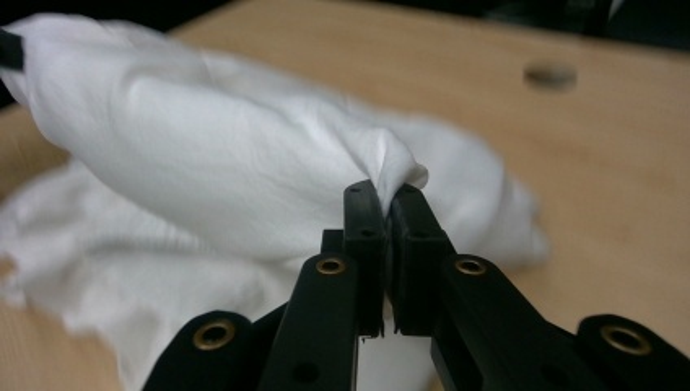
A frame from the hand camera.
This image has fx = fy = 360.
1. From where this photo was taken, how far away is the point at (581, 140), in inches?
11.6 inches from the camera.
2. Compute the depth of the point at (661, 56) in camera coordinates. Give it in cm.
It's 36.1 centimetres away.
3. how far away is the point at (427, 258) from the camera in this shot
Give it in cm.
Around 7.7 centimetres.
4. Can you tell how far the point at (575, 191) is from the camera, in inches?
About 10.1 inches.
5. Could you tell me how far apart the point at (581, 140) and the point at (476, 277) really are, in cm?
Estimated: 29.0 centimetres.
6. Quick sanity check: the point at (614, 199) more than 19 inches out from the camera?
Nope.
